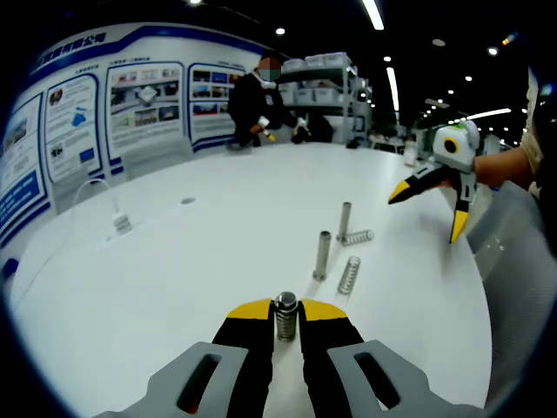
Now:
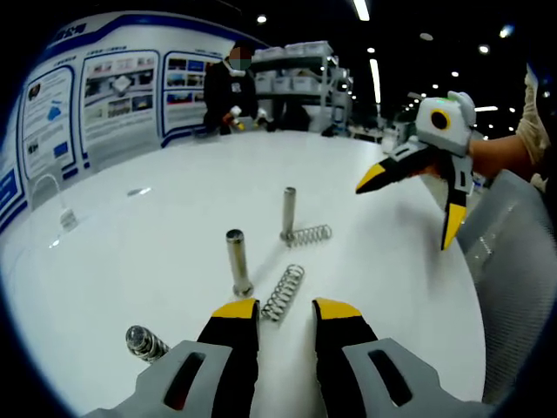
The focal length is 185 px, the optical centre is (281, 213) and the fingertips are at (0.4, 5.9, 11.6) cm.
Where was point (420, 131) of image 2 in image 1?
[436, 153]
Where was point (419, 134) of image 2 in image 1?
[435, 156]
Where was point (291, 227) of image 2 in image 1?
[345, 231]
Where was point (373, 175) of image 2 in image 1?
[401, 190]
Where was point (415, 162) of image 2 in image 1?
[432, 178]
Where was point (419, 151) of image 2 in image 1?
[435, 169]
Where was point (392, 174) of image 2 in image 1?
[415, 189]
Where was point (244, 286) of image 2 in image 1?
[322, 271]
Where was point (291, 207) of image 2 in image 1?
[347, 217]
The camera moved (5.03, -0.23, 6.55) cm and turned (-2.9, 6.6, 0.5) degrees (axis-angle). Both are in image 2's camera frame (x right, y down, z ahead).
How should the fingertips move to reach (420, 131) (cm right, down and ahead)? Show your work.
Match in image 1: (436, 153)
Lens distortion: too large to triangulate
Estimated depth ≈ 17.2 cm
Right of the camera ≈ 18.1 cm
Down from the camera ≈ -10.7 cm
Offset = (right, down, depth) - fingertips = (18.1, -10.7, 17.2) - (0.4, 5.9, 11.6) = (17.7, -16.6, 5.6) cm
Between the fingers? no
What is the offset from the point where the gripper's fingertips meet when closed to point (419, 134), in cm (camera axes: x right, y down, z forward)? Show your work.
Match in image 1: (435, 156)
Lens distortion: too large to triangulate
Estimated depth ≈ 17.9 cm
Right of the camera ≈ 18.3 cm
Down from the camera ≈ -10.5 cm
Offset = (right, down, depth) - fingertips = (18.3, -10.5, 17.9) - (0.4, 5.9, 11.6) = (17.9, -16.4, 6.3) cm
Between the fingers? no
